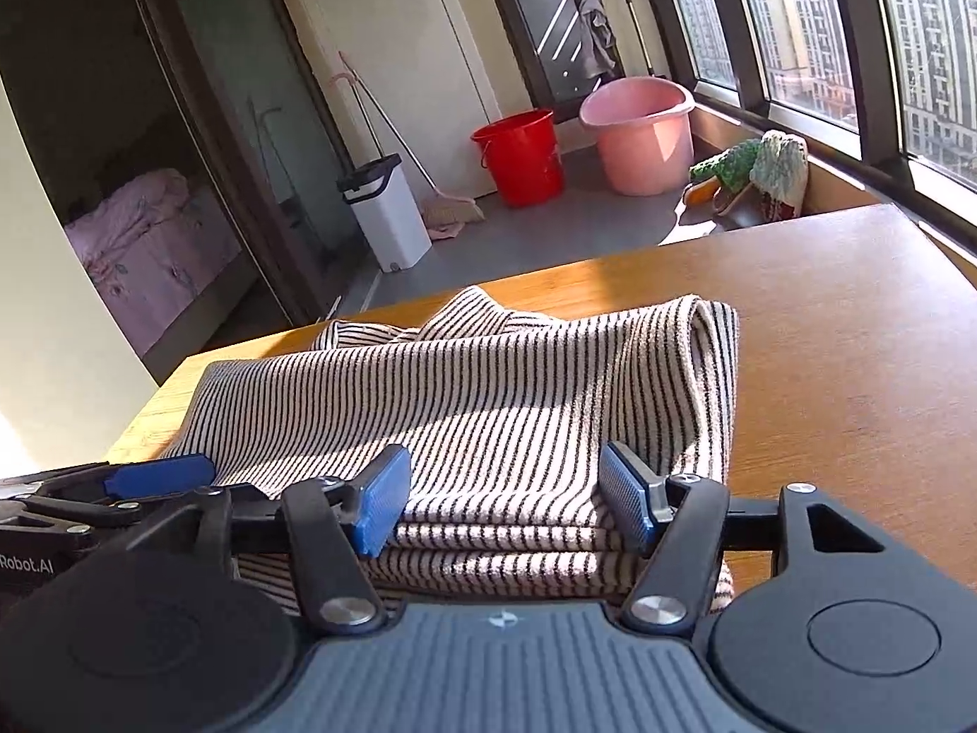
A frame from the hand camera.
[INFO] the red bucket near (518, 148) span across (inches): 11
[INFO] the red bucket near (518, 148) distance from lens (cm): 192
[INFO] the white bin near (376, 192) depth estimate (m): 1.74
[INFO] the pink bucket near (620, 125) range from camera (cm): 162
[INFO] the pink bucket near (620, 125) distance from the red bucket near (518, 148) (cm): 44
